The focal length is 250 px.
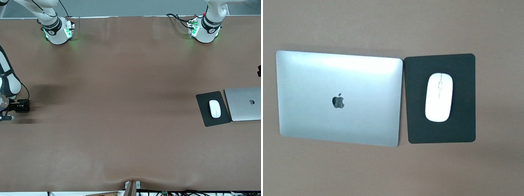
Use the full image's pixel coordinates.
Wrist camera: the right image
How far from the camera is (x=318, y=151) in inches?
25.67

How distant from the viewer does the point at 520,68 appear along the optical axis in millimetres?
550

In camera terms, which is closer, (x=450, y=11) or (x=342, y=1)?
(x=450, y=11)

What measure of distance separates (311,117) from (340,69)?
141 mm

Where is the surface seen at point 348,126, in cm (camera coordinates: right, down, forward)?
(-10.8, 7.1, 62.4)

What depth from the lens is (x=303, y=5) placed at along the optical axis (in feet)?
2.02

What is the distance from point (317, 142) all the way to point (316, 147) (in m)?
0.01

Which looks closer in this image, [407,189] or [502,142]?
[502,142]

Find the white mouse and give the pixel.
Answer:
(438, 97)

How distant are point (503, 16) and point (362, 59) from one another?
0.33 m

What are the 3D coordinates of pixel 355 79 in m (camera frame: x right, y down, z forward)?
(-0.088, -0.042, 0.606)

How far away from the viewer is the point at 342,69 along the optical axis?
0.61m

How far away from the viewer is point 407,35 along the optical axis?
0.58 meters

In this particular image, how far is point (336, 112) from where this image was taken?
0.62 m

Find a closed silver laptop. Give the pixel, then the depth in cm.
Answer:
(339, 97), 61.8 cm

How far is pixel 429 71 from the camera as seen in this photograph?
1.917 ft

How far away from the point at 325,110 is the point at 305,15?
8.71 inches

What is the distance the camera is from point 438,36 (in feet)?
1.88
